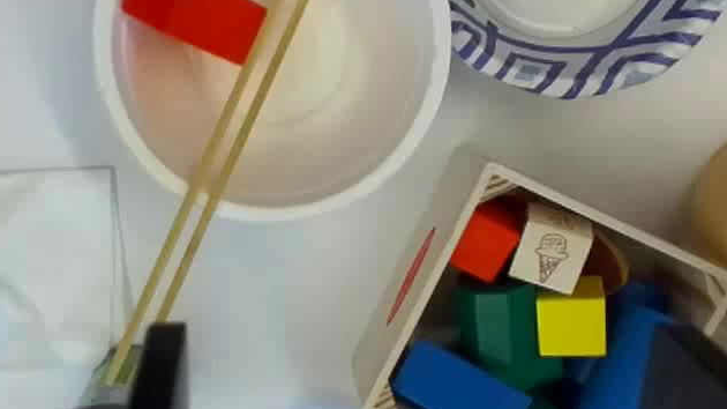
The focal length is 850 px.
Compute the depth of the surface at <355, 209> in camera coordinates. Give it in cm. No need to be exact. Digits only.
45
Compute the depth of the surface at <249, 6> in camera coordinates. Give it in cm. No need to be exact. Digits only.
39
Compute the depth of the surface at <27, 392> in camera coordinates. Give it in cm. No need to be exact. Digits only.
45
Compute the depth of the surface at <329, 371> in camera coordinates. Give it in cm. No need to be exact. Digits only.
47
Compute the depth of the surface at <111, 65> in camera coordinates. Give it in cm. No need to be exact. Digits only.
37
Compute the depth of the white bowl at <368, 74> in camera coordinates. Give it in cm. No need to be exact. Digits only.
43
